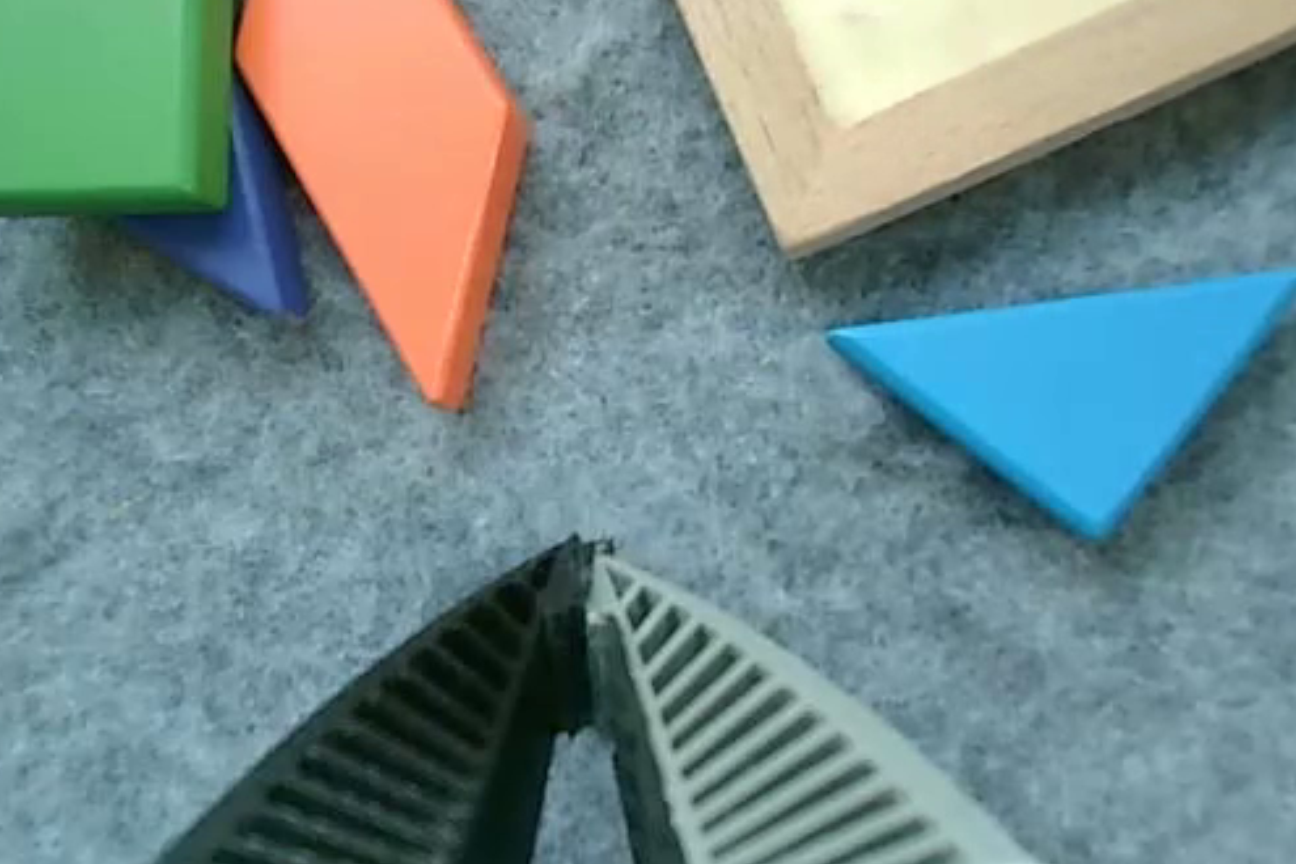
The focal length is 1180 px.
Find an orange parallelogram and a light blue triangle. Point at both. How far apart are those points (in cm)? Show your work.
Orange parallelogram: at (378, 90), depth ≈ 12.9 cm
Light blue triangle: at (1085, 386), depth ≈ 11.2 cm
Difference in the image plane ≈ 7.8 cm
Depth difference = 12.9 − 11.2 = 1.7 cm
Total distance = √(difference in the image plane² + depth difference²) = √(7.8² + 1.7²) = 8.0 cm
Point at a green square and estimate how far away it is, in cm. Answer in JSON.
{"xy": [79, 51], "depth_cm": 12.7}
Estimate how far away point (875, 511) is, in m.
0.12
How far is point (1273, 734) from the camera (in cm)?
11.6
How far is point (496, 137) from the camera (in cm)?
12.6
